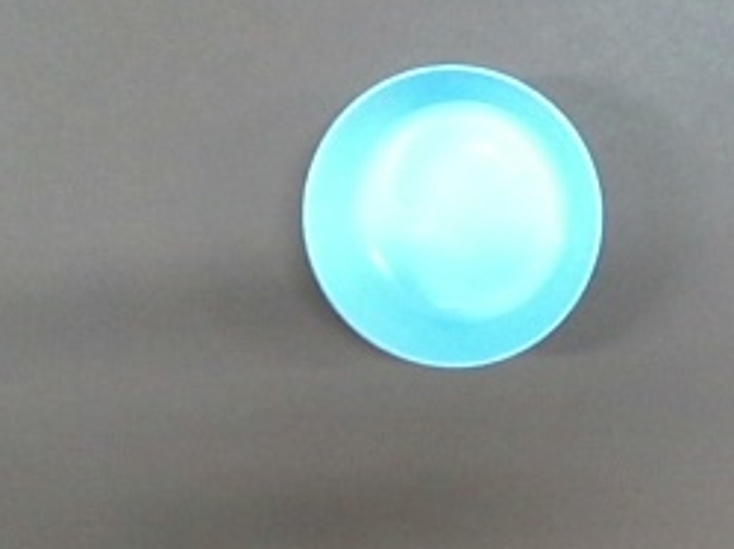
The width of the light blue bowl at (456, 195) is 121 mm.
Measured from the camera, the light blue bowl at (456, 195) is 486 mm away.
